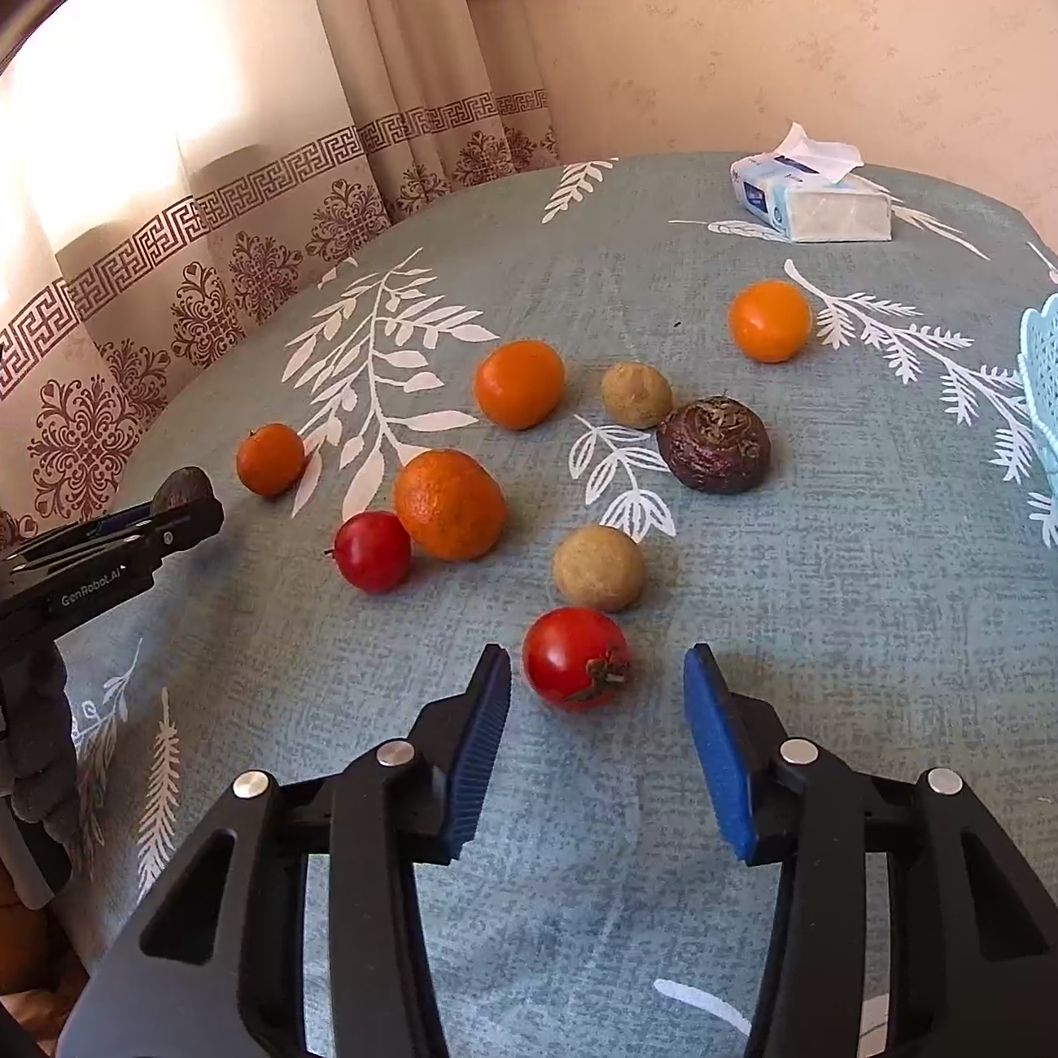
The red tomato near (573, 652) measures 1.0 inches across.
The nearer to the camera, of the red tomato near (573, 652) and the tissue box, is the red tomato.
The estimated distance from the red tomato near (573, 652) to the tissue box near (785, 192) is 13.2 inches.
